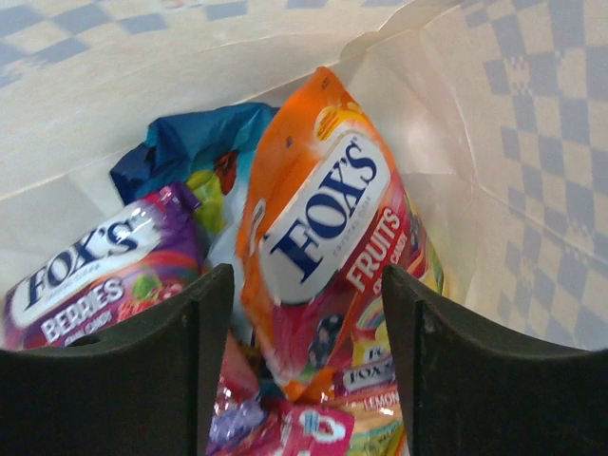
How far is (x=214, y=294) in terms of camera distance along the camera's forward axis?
121 mm

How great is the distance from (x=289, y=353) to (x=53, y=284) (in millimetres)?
130

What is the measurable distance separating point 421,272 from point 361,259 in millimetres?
40

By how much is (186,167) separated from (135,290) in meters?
0.067

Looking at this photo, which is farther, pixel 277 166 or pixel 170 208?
pixel 170 208

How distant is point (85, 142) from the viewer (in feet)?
0.579

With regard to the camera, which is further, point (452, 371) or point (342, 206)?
point (342, 206)

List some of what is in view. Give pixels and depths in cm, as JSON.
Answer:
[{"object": "orange packet", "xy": [313, 210], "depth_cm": 15.5}]

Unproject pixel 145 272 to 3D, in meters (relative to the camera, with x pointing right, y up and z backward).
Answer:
(-0.081, -0.019, -0.182)

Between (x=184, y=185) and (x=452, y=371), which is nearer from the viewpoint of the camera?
(x=452, y=371)

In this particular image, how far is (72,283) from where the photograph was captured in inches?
7.29

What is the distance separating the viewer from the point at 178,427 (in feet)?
0.289

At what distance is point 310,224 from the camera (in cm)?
15.4

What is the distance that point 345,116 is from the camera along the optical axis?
0.171m

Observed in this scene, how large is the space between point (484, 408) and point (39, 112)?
168 mm

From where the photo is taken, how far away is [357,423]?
0.177 metres

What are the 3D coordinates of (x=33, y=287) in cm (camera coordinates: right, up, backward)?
(-14.6, -2.9, -19.5)

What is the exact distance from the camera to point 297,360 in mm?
157
